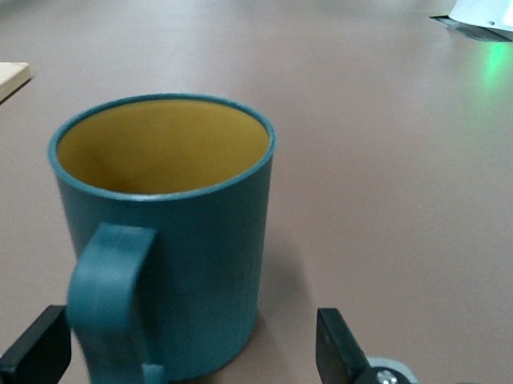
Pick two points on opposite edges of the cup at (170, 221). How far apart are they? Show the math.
True size ≈ 11.4 cm
Edge pixels: (156, 95), (188, 377)
Apparent size = √((188 - 156)² + (377 - 95)²) = 284 px
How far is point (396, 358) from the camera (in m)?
0.18
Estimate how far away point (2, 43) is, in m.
0.61
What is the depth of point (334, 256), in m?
0.23
